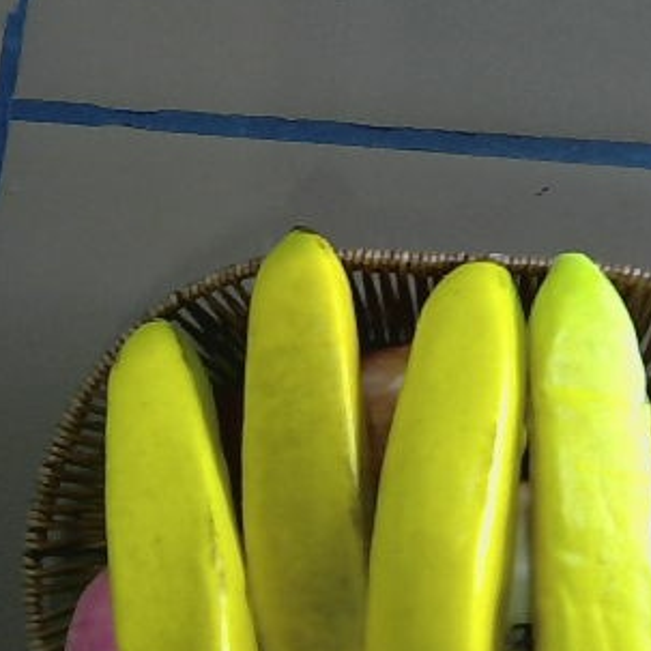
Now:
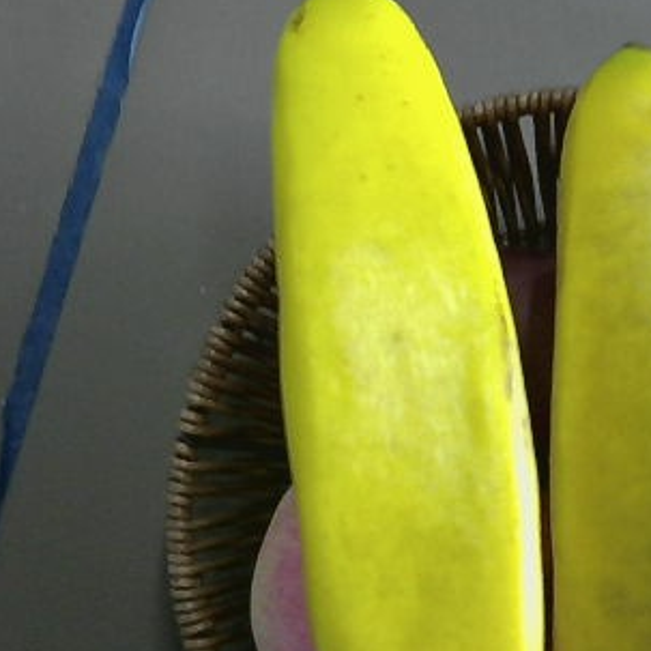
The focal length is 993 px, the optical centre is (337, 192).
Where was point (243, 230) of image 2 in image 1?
[79, 381]
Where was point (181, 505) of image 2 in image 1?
[33, 603]
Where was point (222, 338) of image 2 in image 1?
[48, 475]
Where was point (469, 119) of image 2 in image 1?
[203, 288]
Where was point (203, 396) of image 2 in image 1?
[39, 520]
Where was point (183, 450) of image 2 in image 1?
[29, 562]
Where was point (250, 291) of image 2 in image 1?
[64, 437]
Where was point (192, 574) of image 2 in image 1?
out of view
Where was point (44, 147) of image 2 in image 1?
out of view
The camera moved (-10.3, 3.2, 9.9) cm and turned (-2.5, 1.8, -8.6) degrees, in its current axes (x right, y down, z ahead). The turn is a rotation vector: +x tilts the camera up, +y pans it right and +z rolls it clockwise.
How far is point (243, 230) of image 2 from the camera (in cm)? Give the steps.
Same point in image 1: (79, 381)
Lens distortion: small
Without the rotation = (79, 381) rotated by (2.5, -1.8, 8.6) degrees = (25, 295)
Parallax in x = 25 - 243 = -218 px
Pixels from centre = 25 - 337 = -312 px
Depth = (focal length × move right - pixels from centre × move ahead) / parallax = (993 × (-10.3) - (-312) × 9.9) / (-218) = (-10227.9 - (-3088.8)) / (-218) = -7139.1 / (-218) = 32.7 cm
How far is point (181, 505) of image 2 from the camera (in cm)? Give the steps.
Same point in image 1: (33, 603)
Lens distortion: small
Without the rotation = (33, 603) rotated by (2.5, -1.8, 8.6) degrees = (-51, 506)
Parallax in x = -51 - 181 = -232 px
Pixels from centre = -51 - 337 = -388 px
Depth = (focal length × move right - pixels from centre × move ahead) / parallax = (993 × (-10.3) - (-388) × 9.9) / (-232) = (-10227.9 - (-3841.2)) / (-232) = -6386.7 / (-232) = 27.5 cm
